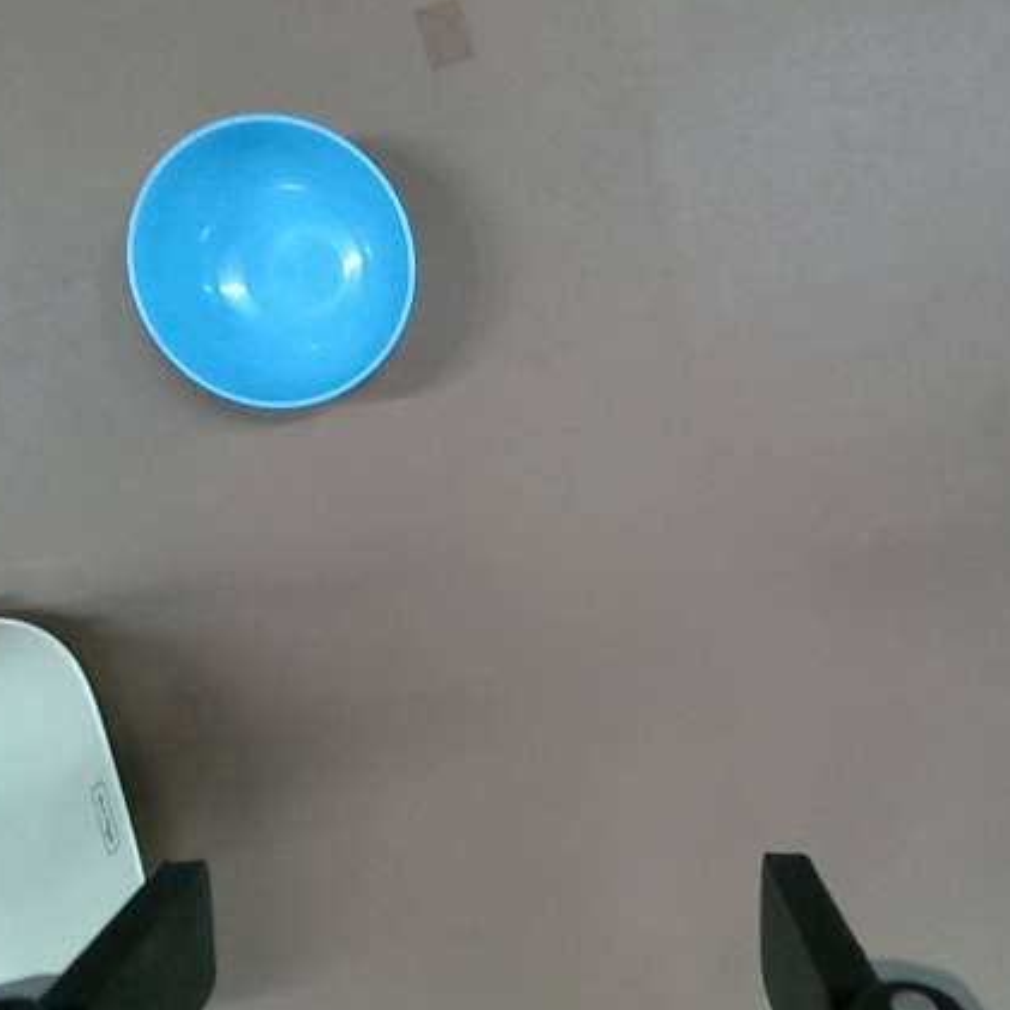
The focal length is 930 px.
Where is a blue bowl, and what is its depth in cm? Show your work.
Position in the image: (267, 238)
Edge pixels: (271, 113), (271, 406)
Span in the image = 406 − 113 = 293 px
Actual span ≈ 13.6 cm
Distance = focal length × actual span / span in the image = 930 × 13.6 / 293 = 43.2 cm
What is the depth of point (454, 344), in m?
0.501
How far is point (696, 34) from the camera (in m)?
0.472
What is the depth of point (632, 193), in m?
0.488
